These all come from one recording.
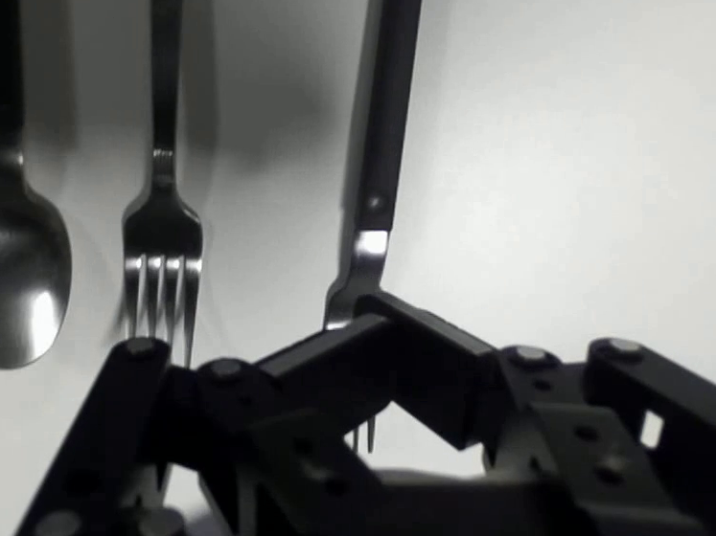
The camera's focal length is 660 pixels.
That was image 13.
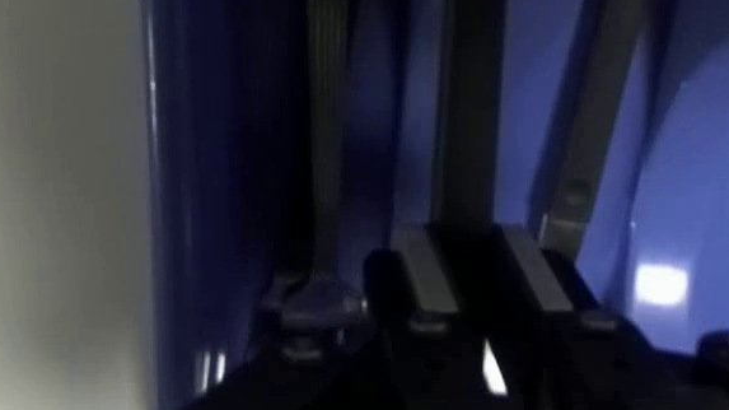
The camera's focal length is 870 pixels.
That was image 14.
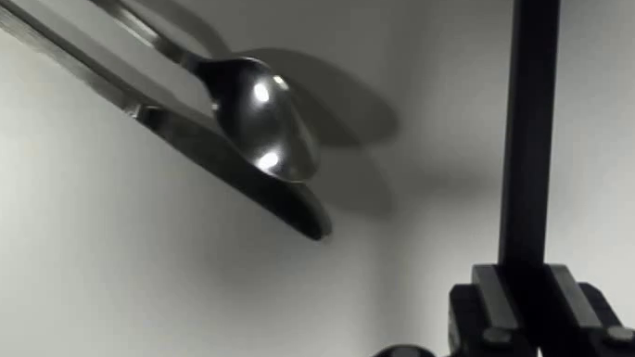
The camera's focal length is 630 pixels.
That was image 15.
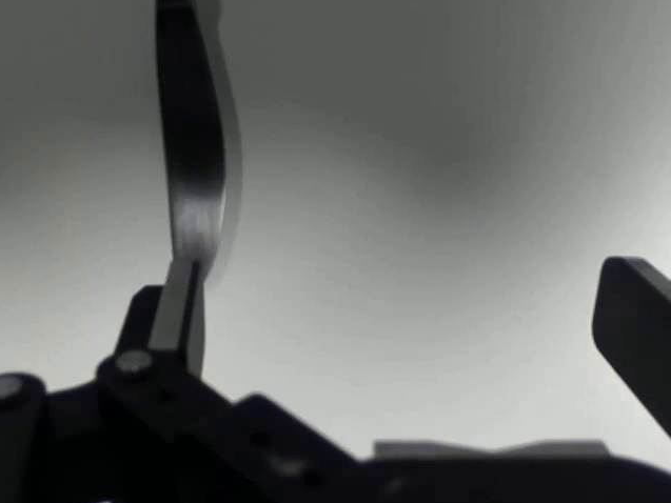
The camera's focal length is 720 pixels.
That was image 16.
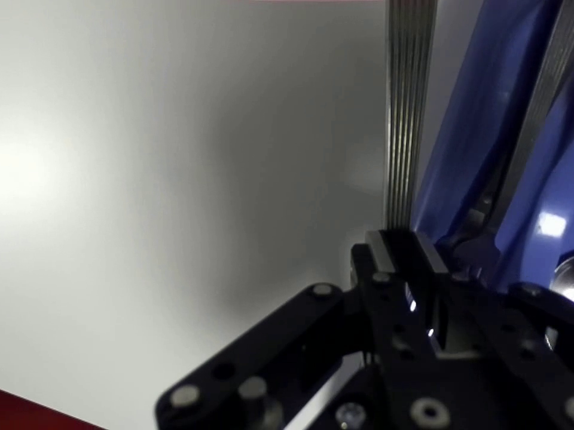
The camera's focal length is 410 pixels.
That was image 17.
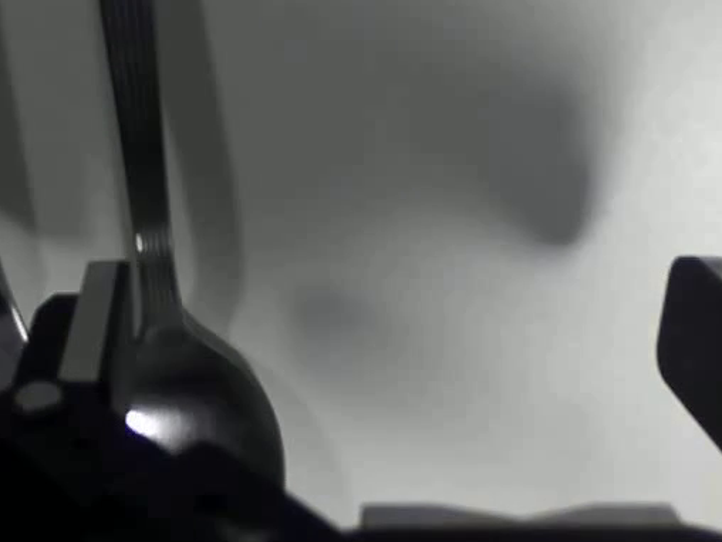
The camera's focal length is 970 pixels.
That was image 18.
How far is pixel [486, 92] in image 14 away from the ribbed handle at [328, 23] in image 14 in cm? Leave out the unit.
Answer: 8.4
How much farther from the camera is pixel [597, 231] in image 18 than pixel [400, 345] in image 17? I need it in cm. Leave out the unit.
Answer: 9.9
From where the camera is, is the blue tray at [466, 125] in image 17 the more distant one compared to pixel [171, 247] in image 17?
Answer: No.
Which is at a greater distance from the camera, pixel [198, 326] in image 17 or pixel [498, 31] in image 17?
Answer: pixel [198, 326] in image 17
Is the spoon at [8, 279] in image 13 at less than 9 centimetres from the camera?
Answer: No.
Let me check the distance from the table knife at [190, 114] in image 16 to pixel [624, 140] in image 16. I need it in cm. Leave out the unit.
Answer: 13.2
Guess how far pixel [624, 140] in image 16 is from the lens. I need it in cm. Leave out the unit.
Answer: 22.5
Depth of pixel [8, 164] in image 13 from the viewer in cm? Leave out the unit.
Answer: 19.2
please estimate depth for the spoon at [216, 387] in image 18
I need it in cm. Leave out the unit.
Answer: 18.3
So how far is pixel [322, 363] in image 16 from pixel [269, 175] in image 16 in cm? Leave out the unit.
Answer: 6.8
